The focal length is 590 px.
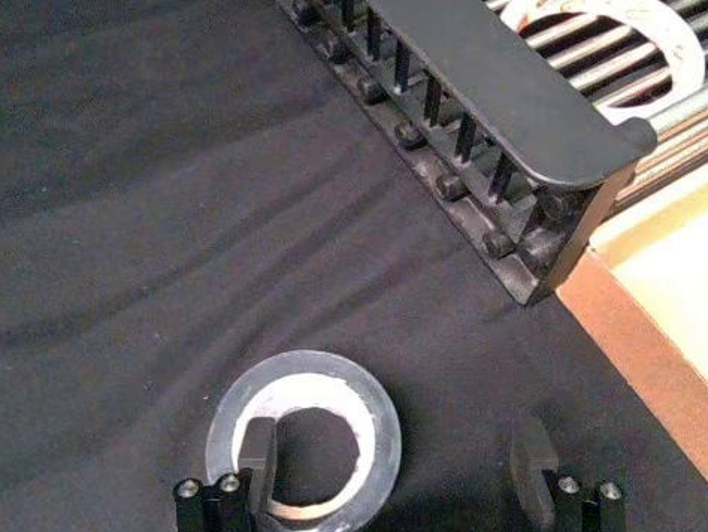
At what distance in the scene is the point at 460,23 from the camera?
178 mm

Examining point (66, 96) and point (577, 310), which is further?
point (66, 96)

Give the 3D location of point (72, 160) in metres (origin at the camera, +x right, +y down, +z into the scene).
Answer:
(-0.127, -0.048, 0.268)

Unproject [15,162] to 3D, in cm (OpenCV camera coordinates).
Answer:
(-15.3, -4.7, 26.8)

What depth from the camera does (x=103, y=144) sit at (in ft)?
0.892

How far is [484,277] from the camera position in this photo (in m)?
0.232

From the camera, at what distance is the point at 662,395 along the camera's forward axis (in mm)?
195

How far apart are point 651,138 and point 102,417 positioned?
201mm

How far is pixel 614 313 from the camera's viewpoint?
19.9 cm

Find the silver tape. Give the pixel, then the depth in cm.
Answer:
(303, 374), 18.9 cm

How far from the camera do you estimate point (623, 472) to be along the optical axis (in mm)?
194

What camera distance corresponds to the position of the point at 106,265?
240mm

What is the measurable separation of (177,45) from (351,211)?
0.138m

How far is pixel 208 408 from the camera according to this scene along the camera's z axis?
21.0 centimetres

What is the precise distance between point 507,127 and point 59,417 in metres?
0.180

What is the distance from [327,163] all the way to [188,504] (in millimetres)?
157

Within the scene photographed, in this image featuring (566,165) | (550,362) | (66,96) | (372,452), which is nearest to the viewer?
(566,165)

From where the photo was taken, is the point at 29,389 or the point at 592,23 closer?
the point at 29,389
